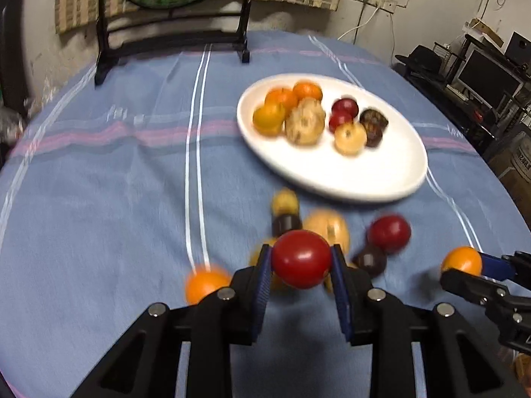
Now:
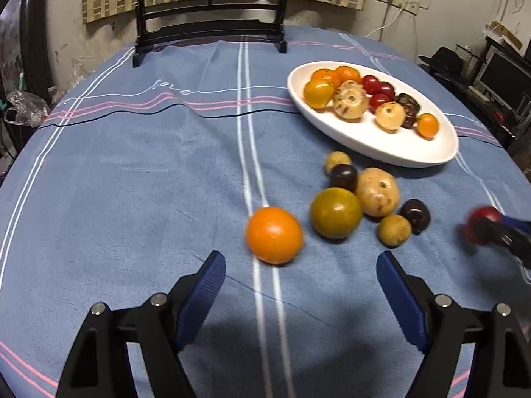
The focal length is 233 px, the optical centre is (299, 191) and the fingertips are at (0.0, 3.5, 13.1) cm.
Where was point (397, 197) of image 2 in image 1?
[347, 242]
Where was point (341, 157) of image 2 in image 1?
[287, 199]
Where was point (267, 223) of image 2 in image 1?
[203, 285]
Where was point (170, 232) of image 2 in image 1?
[122, 283]
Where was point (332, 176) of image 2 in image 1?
[272, 226]
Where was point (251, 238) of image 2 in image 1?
[189, 296]
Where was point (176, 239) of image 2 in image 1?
[127, 290]
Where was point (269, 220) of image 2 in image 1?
[202, 284]
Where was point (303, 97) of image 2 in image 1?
[252, 124]
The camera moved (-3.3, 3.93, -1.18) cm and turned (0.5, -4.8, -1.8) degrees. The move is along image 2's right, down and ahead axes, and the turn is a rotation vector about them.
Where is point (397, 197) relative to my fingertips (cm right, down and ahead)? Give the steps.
Match in image 1: (347, 242)
Lens distortion: small
Corrected for the turn = (347, 242) rotated by (-0.5, 4.8, 1.8) degrees = (366, 247)
Disparity in y = 247 - 197 = 50 px
Pixels from centre = 247 - 191 = 56 px
Depth = (focal length × move down - pixels from centre × move ahead) / disparity = (233 × 3.93 - 56 × (-1.18)) / 50 = (915.69 - (-66.08)) / 50 = 981.77 / 50 = 19.6 cm
Right of the camera ≈ 8.8 cm
Down from the camera ≈ 0.5 cm
From the fingertips = (right, down, depth) - fingertips = (8.8, 0.5, 19.6) - (0.0, 3.5, 13.1) = (8.8, -3.0, 6.5) cm
Would the fingertips close on that exact spot? no
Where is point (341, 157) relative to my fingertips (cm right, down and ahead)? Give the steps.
Match in image 1: (287, 199)
Lens distortion: small
Corrected for the turn = (287, 199) rotated by (-0.5, 4.8, 1.8) degrees = (306, 201)
Disparity in y = 201 - 157 = 44 px
Pixels from centre = 201 - 191 = 10 px
Depth = (focal length × move down - pixels from centre × move ahead) / disparity = (233 × 3.93 - 10 × (-1.18)) / 44 = (915.69 - (-11.8)) / 44 = 927.49 / 44 = 21.1 cm
Right of the camera = (x - centre x) × depth / focal length = (341 - 299) × 21.1 / 233 = 3.8 cm
Down from the camera = (y - centre y) × depth / focal length = (157 - 191) × 21.1 / 233 = -3.1 cm
From the fingertips = (right, down, depth) - fingertips = (3.8, -3.1, 21.1) - (0.0, 3.5, 13.1) = (3.8, -6.6, 8.0) cm
Would the fingertips close on that exact spot? no
